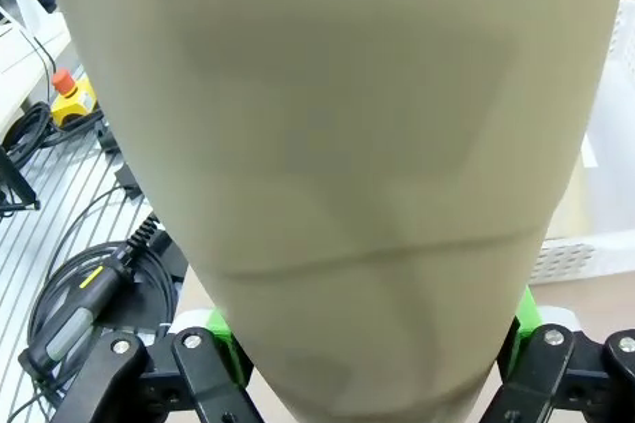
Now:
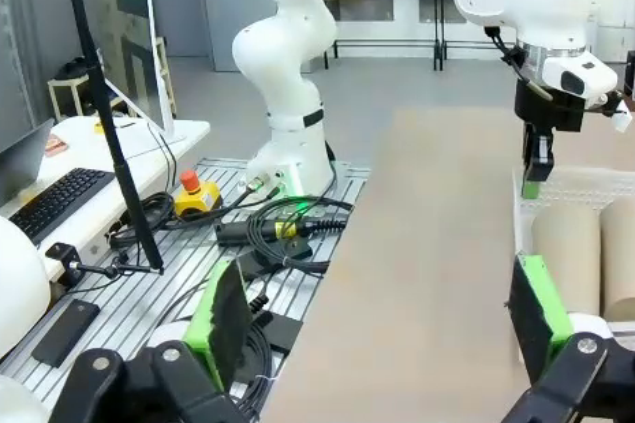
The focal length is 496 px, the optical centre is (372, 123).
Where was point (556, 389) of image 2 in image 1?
on the gripper
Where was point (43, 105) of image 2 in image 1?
out of view
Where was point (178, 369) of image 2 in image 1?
on the gripper
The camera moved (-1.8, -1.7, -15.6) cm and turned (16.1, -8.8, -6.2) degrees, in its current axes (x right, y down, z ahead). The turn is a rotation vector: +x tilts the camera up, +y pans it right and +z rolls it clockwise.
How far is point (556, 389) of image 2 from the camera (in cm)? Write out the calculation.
In image 1: it moves with the camera, so can't triangulate
Depth ≈ 7.8 cm
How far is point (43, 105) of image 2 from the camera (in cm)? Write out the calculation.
In image 1: out of view, so can't triangulate
Depth ≈ 270.1 cm
